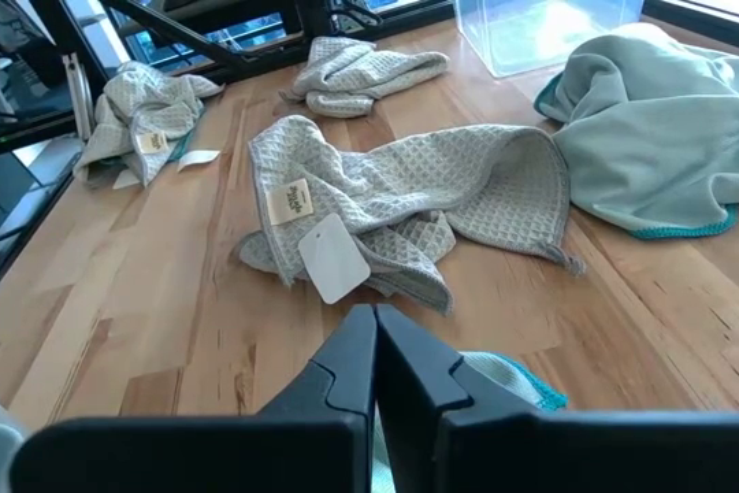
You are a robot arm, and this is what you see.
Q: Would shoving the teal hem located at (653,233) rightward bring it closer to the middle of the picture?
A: no
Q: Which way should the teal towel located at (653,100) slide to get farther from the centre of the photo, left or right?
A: right
